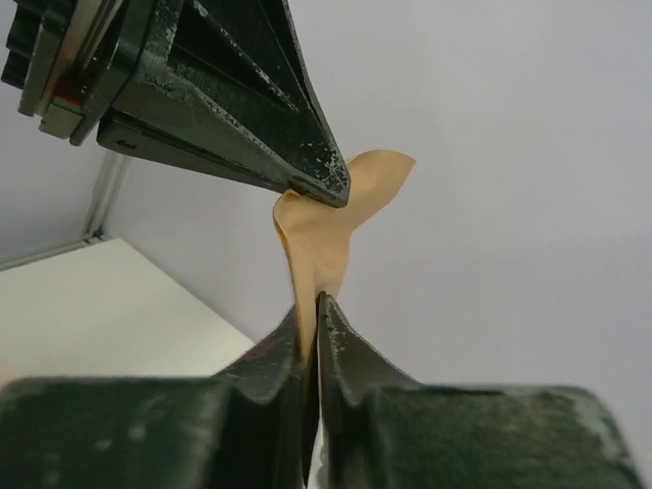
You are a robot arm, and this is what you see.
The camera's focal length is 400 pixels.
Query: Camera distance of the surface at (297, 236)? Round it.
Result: It's 14 cm away.
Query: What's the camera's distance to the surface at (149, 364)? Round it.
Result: 62 cm from the camera.
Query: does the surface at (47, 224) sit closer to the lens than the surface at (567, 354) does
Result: no
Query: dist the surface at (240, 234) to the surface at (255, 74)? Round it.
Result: That's roughly 65 cm.
